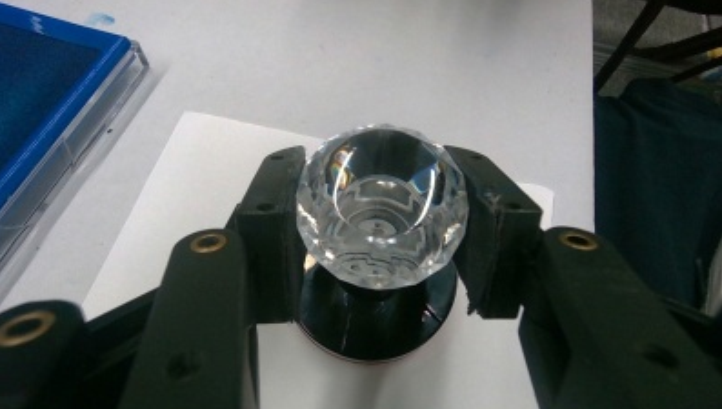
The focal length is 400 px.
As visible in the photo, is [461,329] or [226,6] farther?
[226,6]

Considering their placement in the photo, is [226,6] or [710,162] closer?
[226,6]

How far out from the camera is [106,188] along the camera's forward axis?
5.63 inches

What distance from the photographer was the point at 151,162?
14.9 centimetres

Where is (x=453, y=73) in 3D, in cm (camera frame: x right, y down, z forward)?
(4.2, -6.0, 18.1)

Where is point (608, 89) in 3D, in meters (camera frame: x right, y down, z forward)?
(0.675, -0.313, 1.086)

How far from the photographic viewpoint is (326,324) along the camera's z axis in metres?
0.105

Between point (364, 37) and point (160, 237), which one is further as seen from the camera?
point (364, 37)

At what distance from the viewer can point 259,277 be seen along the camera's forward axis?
0.267ft

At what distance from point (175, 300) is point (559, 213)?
0.457 feet

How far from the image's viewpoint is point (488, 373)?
0.408 ft

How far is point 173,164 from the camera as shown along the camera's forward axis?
149mm

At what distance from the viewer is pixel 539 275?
73mm

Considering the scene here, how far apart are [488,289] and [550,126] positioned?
117 millimetres

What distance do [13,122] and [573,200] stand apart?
0.208 metres

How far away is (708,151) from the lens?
9.66 inches

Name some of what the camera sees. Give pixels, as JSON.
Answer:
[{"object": "crystal-knobbed stamp", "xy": [381, 208]}]
